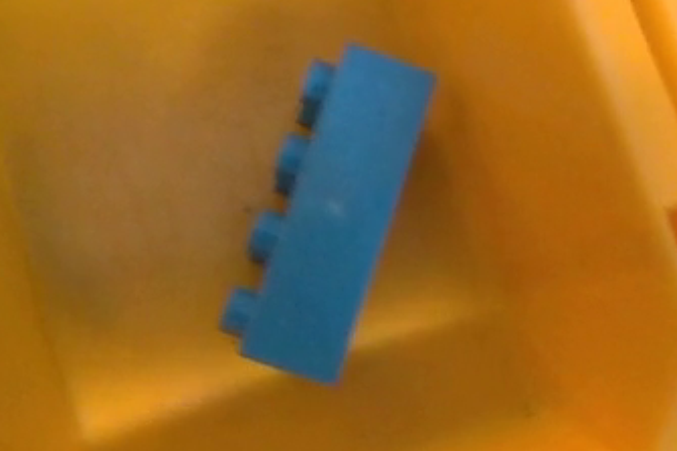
Input: Would the orange bin seen at (17,41) appear on the right or left if this photo were shown unmirrored?
Output: Left.
Input: Were the orange bin seen at (17,41) exchanged with an item placed at the very middle of the picture, in which direction, left or right, would the orange bin seen at (17,41) be carried?
Output: Right.
